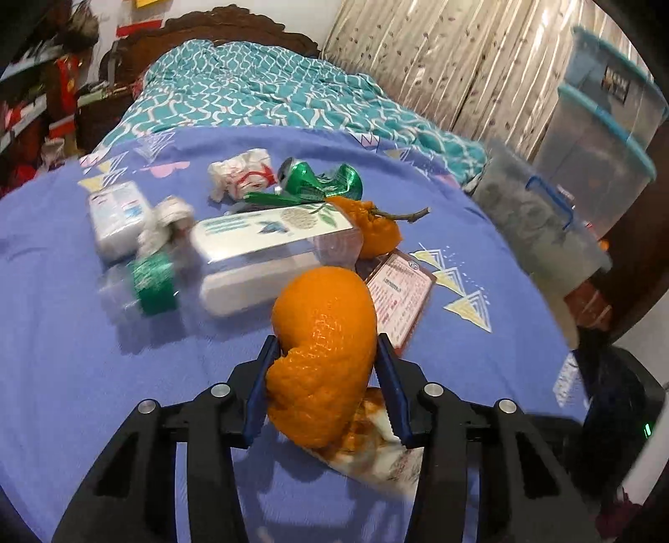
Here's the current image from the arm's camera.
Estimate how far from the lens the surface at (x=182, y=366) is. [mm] About 149 millimeters
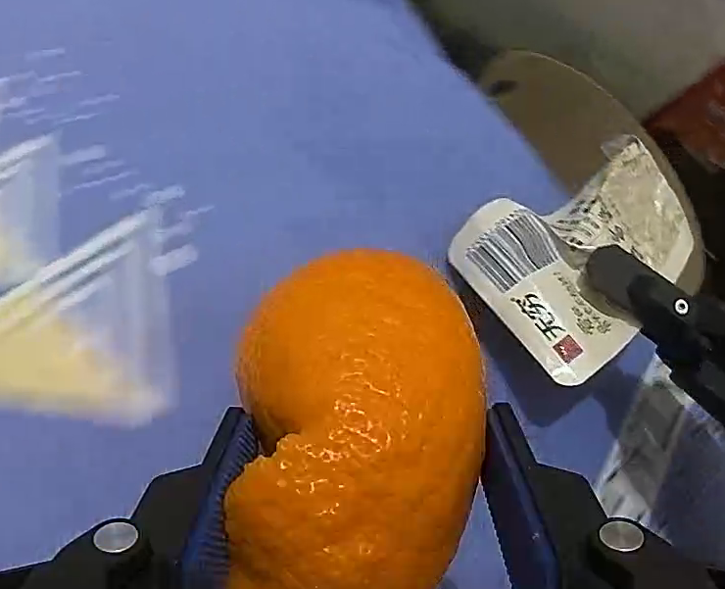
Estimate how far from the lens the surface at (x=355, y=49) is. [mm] About 285 millimeters
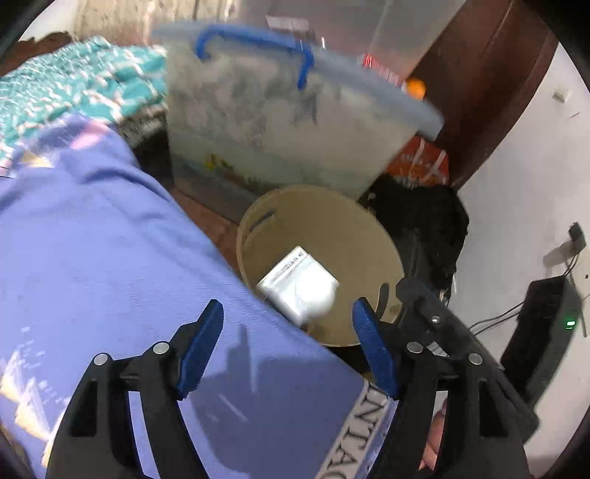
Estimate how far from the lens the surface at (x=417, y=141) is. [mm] About 782 millimeters
